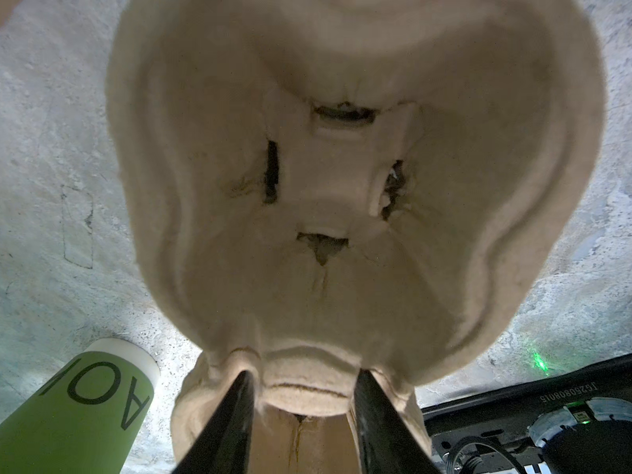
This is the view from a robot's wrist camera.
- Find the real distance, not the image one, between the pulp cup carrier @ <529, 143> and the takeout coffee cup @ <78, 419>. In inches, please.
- 9 in.
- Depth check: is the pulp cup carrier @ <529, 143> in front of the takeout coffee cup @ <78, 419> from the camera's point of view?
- Yes.
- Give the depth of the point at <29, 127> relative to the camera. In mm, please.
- 131 mm.
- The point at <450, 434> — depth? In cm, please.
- 21 cm.
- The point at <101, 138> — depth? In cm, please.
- 13 cm.
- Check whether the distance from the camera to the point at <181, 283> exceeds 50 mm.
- Yes.
